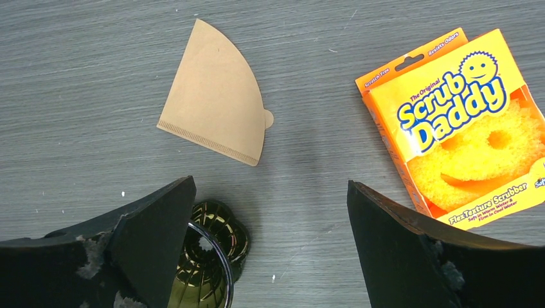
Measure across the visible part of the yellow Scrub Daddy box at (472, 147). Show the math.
Physical size ≈ 15.6 cm
Opposite edges: (423, 46), (505, 215)
Size in the image = sqrt((505 - 423)^2 + (215 - 46)^2) = 188 px
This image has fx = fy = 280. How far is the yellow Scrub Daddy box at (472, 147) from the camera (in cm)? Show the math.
Depth = focal length * physical size / size in the image = 280 * 15.6 / 188 = 23.2 cm
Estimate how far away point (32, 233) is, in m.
0.32
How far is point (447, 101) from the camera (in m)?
0.21
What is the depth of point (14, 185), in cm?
32.5
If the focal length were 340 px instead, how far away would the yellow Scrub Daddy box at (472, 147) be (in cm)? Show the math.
Depth = focal length * physical size / size in the image = 340 * 15.6 / 188 = 28.2 cm
